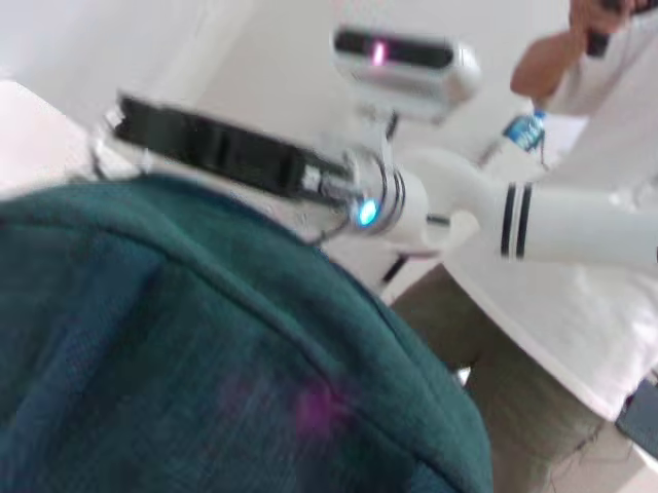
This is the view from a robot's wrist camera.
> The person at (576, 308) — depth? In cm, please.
91.1 centimetres.
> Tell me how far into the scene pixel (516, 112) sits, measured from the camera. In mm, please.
1646 millimetres.
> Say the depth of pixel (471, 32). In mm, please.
1571 millimetres.
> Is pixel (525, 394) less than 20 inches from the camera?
No.
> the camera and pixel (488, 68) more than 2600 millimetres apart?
No.
